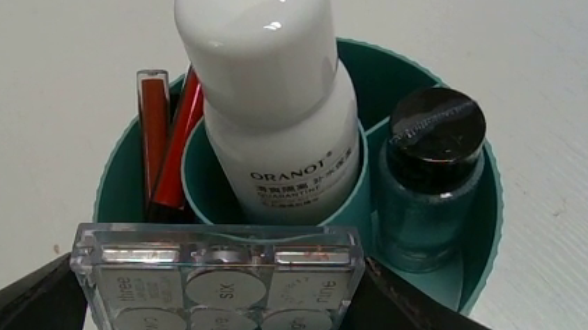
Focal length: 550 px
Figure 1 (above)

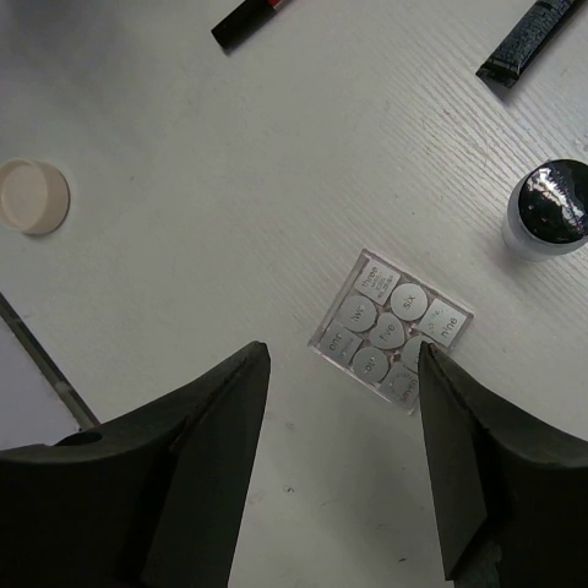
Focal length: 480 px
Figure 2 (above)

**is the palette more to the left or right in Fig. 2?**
Right.

